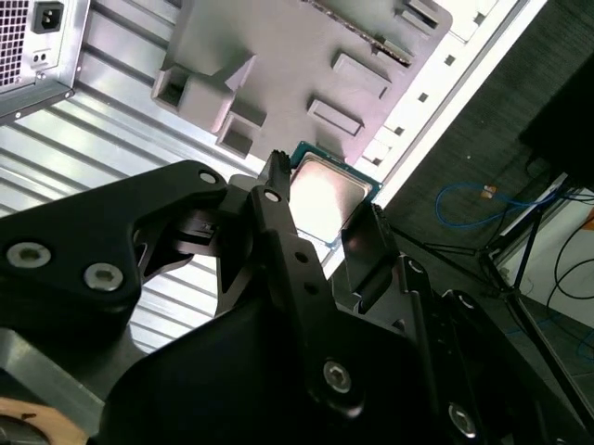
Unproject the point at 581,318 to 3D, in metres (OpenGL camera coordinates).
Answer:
(1.170, -0.403, -1.489)

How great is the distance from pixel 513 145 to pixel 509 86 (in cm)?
20.5

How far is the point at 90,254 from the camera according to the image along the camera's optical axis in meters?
0.066

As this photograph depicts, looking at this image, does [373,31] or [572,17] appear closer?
[373,31]

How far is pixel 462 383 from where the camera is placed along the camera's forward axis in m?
0.076

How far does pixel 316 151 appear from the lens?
5.60 inches

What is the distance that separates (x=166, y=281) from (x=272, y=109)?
28.8 cm

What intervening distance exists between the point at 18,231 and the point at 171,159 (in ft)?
1.212

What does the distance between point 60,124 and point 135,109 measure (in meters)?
0.090

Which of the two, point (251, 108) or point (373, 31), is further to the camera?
point (251, 108)

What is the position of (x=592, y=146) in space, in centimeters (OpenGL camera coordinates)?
(90.3, 22.7, -110.7)

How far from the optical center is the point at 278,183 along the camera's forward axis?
0.125m

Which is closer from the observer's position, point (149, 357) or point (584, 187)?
point (149, 357)

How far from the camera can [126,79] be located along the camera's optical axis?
0.368m

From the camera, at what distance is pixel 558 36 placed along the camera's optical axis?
1.063 metres

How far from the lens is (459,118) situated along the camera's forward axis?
3.969 ft

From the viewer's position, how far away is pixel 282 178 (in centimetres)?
12.9

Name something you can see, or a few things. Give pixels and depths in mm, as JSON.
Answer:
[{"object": "cpu", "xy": [327, 194], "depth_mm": 148}, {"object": "grey plastic fixture", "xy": [297, 56], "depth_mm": 343}]
